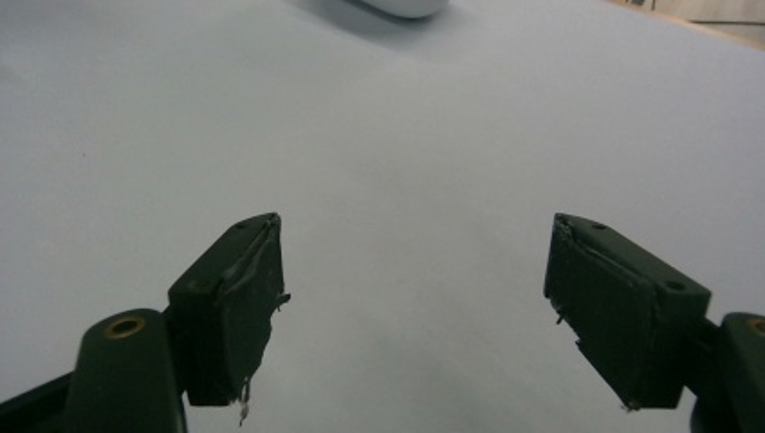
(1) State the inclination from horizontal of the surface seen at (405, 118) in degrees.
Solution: 0
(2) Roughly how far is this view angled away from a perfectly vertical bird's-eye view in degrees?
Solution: 35
